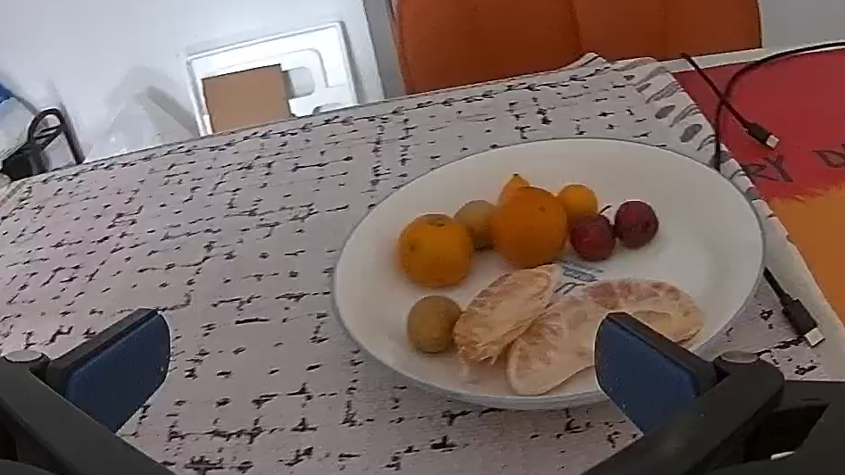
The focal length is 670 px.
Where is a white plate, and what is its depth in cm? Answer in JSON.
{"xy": [708, 250], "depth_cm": 29.6}
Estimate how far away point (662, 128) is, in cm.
44.7
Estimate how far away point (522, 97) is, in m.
0.560
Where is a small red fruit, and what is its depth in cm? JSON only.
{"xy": [590, 234], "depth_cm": 33.1}
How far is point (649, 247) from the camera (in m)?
0.329
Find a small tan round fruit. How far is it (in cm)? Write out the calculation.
Position in the image: (431, 318)
Edge pixels: (423, 352), (440, 295)
Size in pixels = sqrt((440 - 423)**2 + (352 - 295)**2) = 59 px
True size ~ 2.7 cm
Depth = focal length * true size / size in pixels = 670 * 2.7 / 59 = 30.7 cm
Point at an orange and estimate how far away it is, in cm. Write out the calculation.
Position in the image: (436, 245)
Edge pixels: (398, 250), (473, 250)
Size in pixels = 473 - 398 = 75 px
True size ~ 3.8 cm
Depth = focal length * true size / size in pixels = 670 * 3.8 / 75 = 33.9 cm
